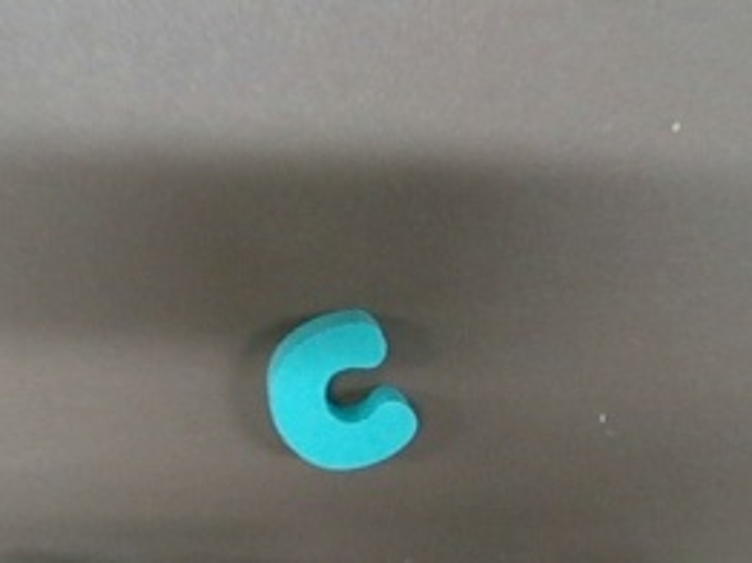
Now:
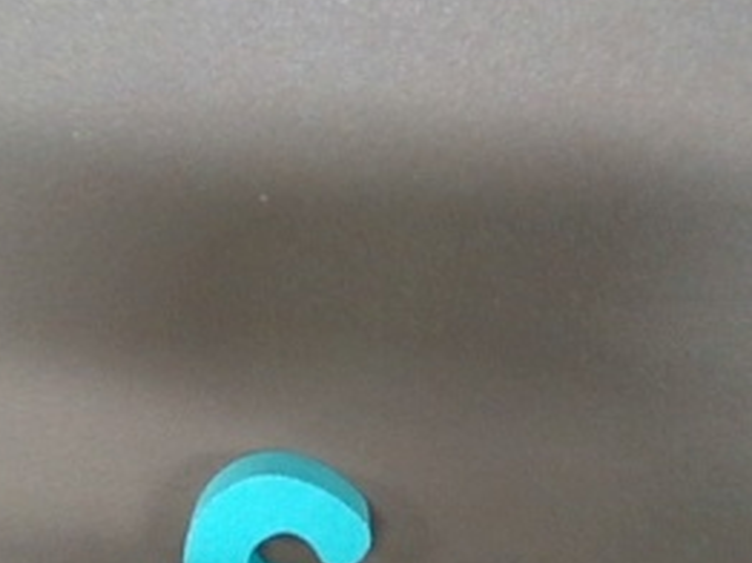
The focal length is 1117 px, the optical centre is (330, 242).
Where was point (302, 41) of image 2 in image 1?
out of view
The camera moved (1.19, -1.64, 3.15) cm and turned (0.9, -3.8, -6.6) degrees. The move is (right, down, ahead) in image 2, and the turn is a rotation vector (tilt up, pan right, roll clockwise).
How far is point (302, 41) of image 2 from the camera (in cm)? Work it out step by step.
In image 1: out of view, so can't triangulate
Depth ~ 14.2 cm
